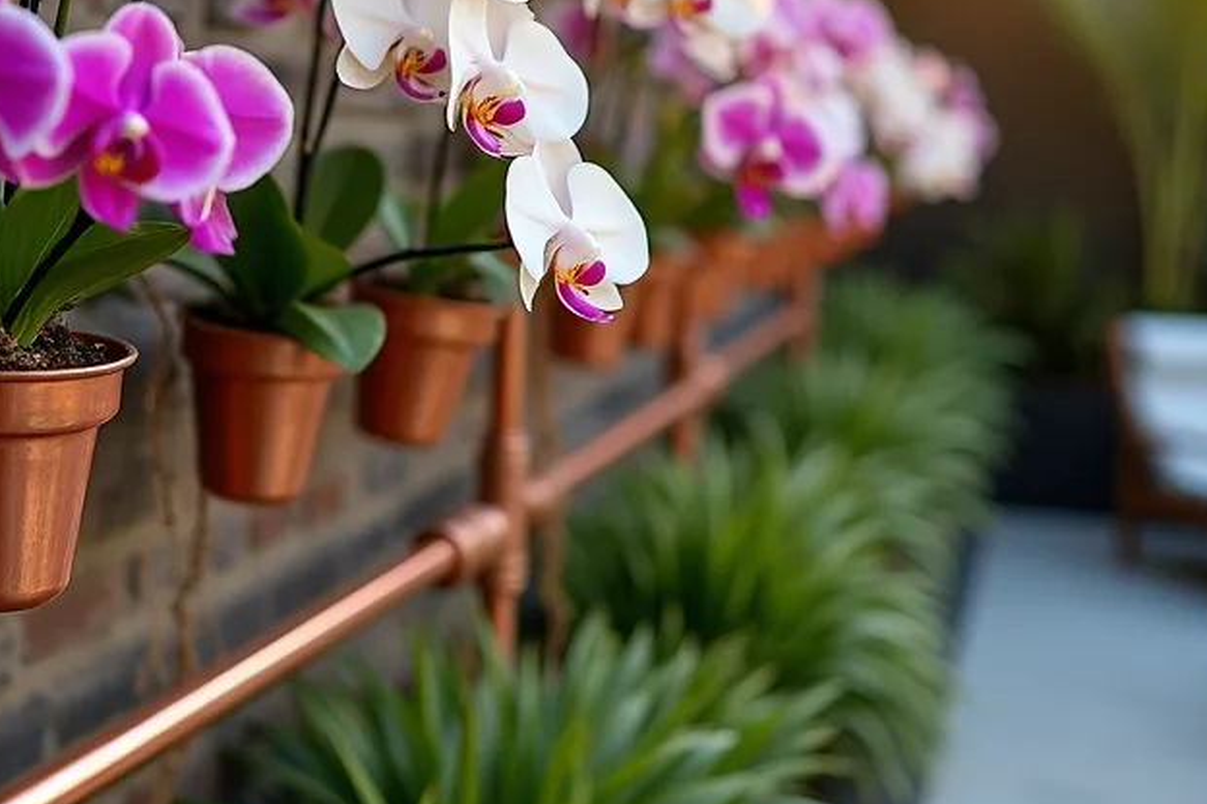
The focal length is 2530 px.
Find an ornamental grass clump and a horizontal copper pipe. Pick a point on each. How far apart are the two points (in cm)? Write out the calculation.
Ornamental grass clump: at (776, 590), depth: about 222.7 cm
Horizontal copper pipe: at (664, 408), depth: about 235.1 cm
Offset in the image plane: about 17.1 cm
Depth offset = 235.1 - 222.7 = 12.4 cm
Straight-line distance = sqrt(offset in the image plane^2 + depth offset^2) = sqrt(17.1^2 + 12.4^2) = 21.1 cm
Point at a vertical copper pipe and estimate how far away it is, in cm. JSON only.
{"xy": [507, 480], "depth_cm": 181.1}
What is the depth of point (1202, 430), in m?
3.51
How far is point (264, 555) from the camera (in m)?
1.78
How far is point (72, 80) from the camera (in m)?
1.13
